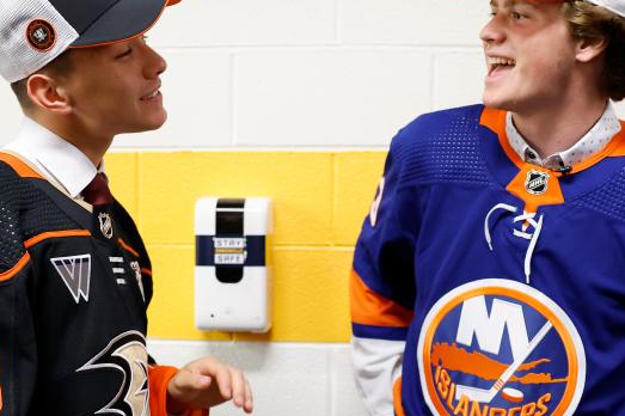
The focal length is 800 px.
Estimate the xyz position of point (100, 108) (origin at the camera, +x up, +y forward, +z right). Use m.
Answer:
(0.14, 1.15, -0.31)

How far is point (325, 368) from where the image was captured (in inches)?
70.6

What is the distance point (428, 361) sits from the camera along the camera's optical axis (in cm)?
127

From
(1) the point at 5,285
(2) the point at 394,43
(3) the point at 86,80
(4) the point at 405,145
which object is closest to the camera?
(1) the point at 5,285

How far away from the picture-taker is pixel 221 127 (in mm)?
1789

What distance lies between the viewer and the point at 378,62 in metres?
1.77

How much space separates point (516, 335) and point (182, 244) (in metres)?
0.85

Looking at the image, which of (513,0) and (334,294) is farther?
(334,294)

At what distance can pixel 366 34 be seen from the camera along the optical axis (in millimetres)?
1768

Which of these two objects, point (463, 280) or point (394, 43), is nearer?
point (463, 280)

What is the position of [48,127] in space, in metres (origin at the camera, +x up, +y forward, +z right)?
(0.11, 1.14, -0.38)

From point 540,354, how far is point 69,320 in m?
0.68

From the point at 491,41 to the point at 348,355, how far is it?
790mm

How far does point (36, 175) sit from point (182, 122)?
748mm

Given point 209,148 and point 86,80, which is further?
point 209,148

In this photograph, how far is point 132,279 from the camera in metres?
1.15

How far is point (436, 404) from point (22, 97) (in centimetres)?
78

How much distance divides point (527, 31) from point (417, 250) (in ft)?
1.25

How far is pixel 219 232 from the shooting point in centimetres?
171

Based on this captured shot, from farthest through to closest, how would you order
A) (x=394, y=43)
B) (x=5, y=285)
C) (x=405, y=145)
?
(x=394, y=43), (x=405, y=145), (x=5, y=285)

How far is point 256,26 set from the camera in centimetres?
178

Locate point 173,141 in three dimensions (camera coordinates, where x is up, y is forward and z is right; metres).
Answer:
(0.15, 1.80, -0.31)

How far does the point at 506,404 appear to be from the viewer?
47.5 inches
